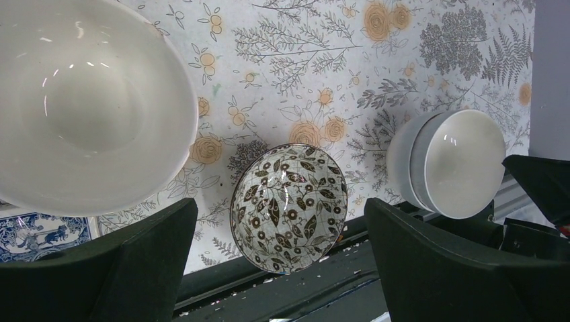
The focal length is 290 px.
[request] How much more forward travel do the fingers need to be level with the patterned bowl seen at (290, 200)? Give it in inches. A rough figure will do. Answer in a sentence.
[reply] Depth-wise, along the approach, the patterned bowl seen at (290, 200) lies in front of the fingers by 3 inches.
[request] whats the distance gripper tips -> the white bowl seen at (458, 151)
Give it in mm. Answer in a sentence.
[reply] The white bowl seen at (458, 151) lies roughly 286 millimetres from the fingertips.
